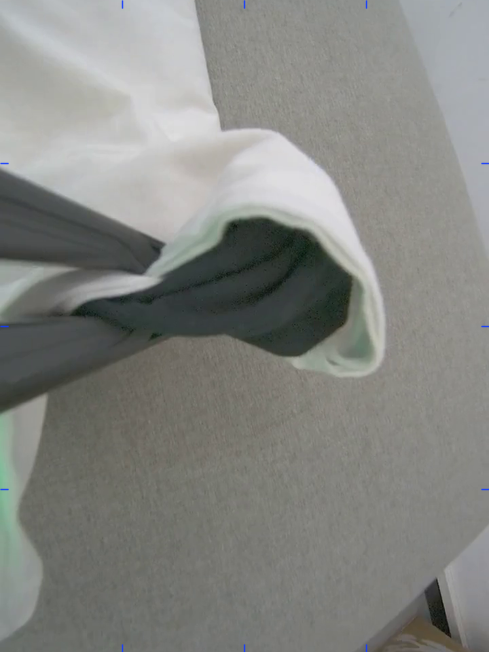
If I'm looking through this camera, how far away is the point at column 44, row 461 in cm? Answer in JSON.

{"result_cm": 16.4}

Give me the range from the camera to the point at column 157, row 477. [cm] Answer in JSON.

{"result_cm": 18.2}

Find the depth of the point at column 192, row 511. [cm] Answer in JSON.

{"result_cm": 18.8}

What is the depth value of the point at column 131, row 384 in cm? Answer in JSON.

{"result_cm": 17.8}

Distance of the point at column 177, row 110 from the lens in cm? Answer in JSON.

{"result_cm": 17.8}

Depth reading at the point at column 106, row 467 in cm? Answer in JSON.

{"result_cm": 17.3}

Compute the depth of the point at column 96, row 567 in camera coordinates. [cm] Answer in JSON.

{"result_cm": 16.9}

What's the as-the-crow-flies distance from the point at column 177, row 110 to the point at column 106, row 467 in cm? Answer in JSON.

{"result_cm": 19.5}

